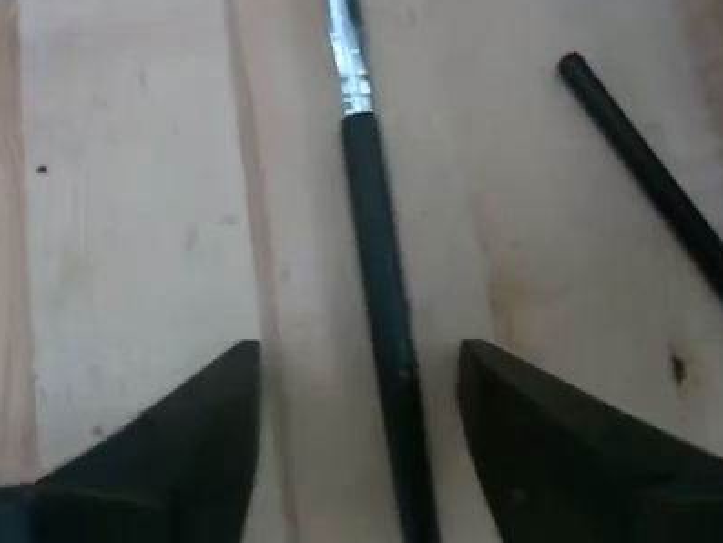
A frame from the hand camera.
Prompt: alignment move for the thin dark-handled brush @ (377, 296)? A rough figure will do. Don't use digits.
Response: right by zero millimetres, then up by seventeen millimetres

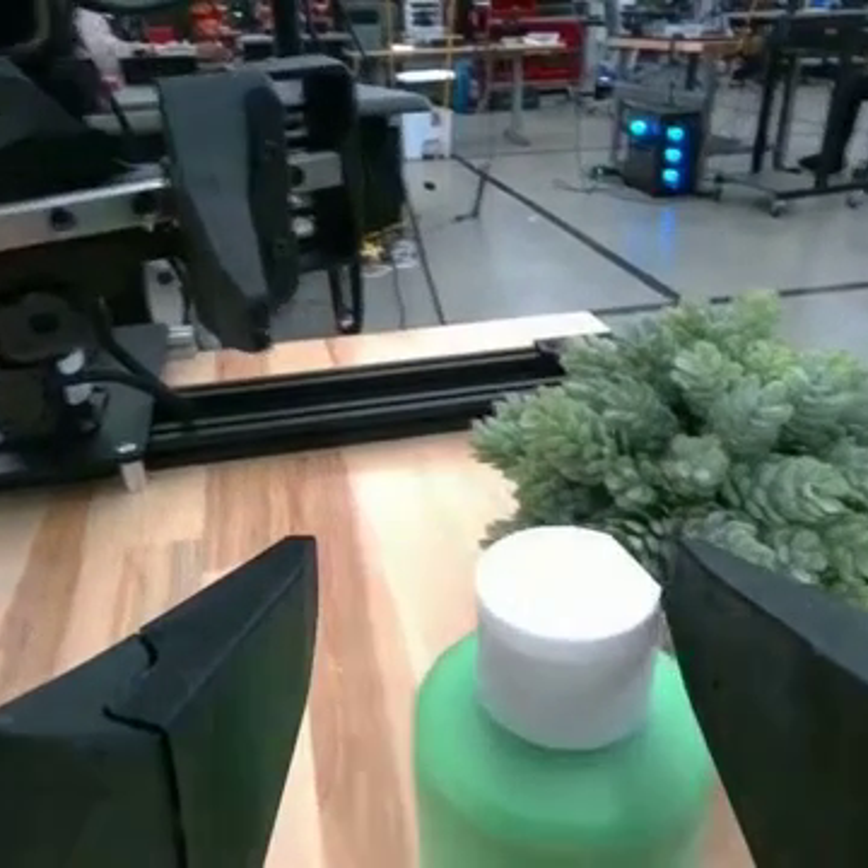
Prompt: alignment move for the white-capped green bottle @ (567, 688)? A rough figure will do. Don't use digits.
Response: right by ten millimetres, then down by fifteen millimetres

